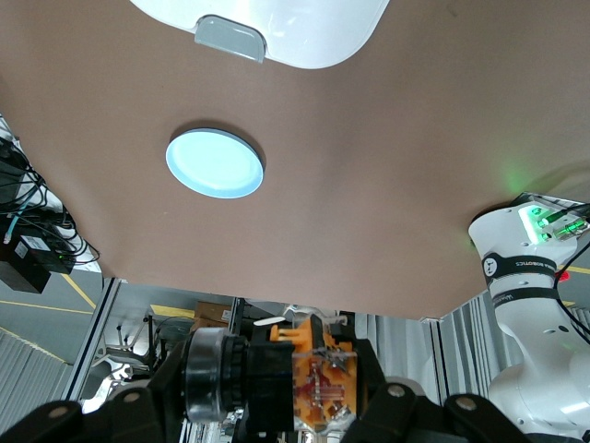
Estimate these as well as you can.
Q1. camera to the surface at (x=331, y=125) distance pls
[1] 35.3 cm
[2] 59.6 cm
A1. 2

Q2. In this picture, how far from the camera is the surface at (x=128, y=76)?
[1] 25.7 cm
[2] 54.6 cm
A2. 2

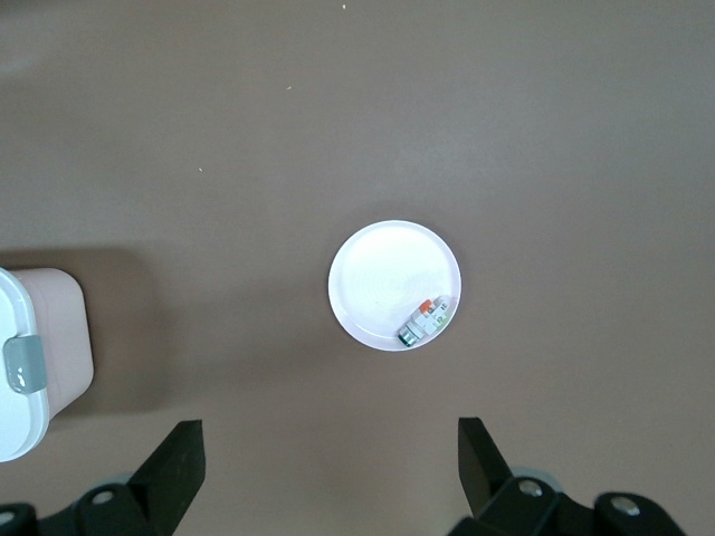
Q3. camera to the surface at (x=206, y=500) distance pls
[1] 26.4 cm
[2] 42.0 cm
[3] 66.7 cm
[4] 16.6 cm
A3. 3

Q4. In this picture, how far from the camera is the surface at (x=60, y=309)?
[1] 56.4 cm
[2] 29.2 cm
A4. 1

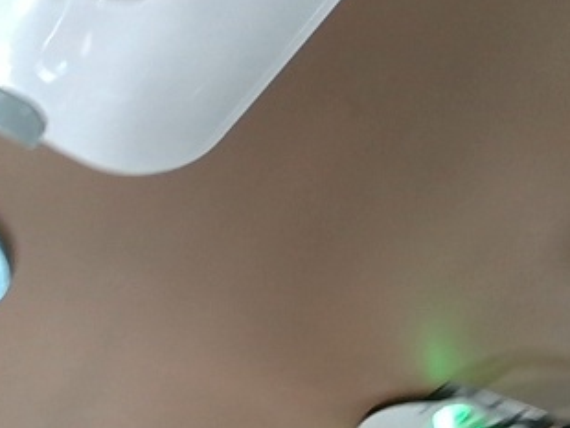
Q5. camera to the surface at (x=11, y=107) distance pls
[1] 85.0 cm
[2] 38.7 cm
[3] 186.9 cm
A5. 2

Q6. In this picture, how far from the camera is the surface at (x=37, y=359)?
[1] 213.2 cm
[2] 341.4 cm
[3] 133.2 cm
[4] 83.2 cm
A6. 4

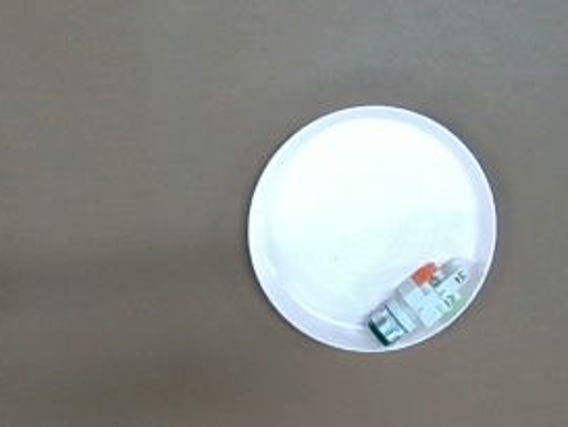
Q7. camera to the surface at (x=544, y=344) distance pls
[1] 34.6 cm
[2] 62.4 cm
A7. 2

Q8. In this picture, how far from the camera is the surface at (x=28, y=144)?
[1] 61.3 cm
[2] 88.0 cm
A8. 1

